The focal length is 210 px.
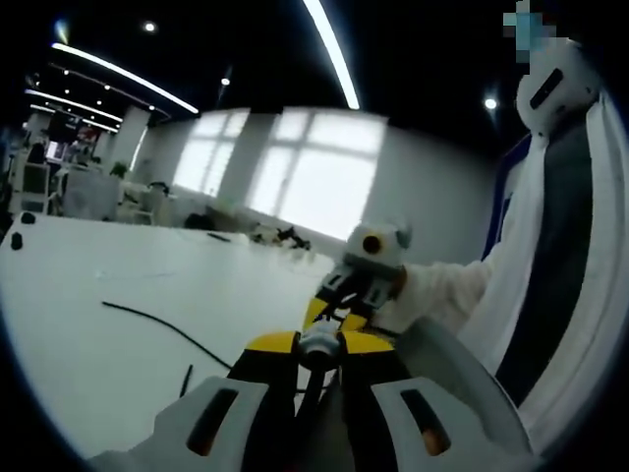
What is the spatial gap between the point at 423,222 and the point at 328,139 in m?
1.64

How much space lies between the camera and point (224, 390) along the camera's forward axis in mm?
50

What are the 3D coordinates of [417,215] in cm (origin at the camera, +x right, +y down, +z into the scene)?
(117.7, -25.4, 224.7)

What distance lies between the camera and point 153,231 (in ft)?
2.90

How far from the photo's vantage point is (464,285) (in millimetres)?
289

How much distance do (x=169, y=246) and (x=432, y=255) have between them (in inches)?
97.35

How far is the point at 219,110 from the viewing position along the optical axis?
10.705ft

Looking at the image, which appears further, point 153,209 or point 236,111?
point 236,111

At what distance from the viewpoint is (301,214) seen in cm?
272.2

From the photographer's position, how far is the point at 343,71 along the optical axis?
1581 millimetres

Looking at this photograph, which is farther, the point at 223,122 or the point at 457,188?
the point at 223,122

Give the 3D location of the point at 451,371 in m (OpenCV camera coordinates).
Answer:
(0.143, 0.143, 0.153)

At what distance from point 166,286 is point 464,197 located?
110.11 inches

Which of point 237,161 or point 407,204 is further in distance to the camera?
point 237,161

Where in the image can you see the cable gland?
(321, 339)

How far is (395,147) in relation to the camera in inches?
91.83

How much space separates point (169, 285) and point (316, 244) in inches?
86.99

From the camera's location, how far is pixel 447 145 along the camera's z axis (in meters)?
2.10
